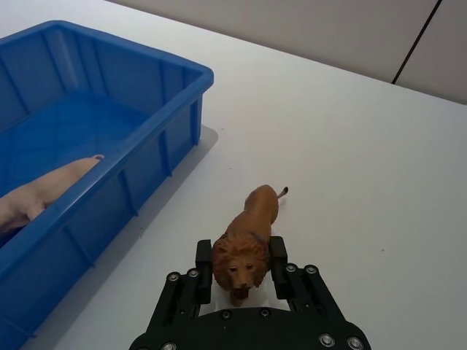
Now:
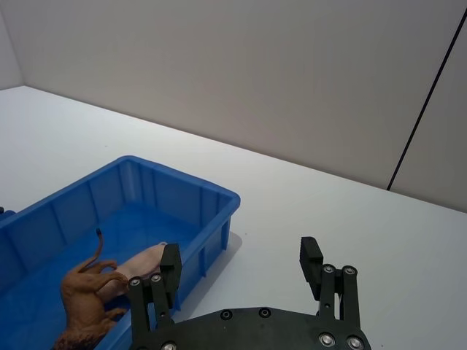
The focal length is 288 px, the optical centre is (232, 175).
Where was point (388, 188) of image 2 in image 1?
[393, 81]
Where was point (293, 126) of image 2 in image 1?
[285, 0]
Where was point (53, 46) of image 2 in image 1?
out of view
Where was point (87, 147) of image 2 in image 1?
[14, 27]
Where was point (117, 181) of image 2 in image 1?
[46, 58]
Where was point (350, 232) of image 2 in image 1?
[349, 128]
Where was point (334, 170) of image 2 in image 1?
[331, 60]
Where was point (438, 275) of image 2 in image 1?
[448, 174]
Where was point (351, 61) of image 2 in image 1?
out of view
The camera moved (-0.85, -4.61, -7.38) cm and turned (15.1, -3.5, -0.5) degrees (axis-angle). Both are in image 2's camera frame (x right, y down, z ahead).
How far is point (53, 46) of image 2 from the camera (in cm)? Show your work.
In image 1: out of view, so can't triangulate
Estimated depth ≈ 69.4 cm
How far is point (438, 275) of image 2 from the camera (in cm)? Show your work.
In image 1: (448, 174)
Lens distortion: small
Corrected for the turn = (448, 174) rotated by (-15.1, 3.5, 0.5) degrees = (485, 256)
Parallax in x = 485 − 438 = 47 px
Pixels from centre = 485 − 232 = 253 px
Depth = (focal length × move right − pixels from centre × move ahead) ÷ parallax = (288 × (-0.85) − 253 × (-7.38)) ÷ 47 = (-244.8 − (-1867.14)) ÷ 47 = 1622.34 ÷ 47 = 34.5 cm
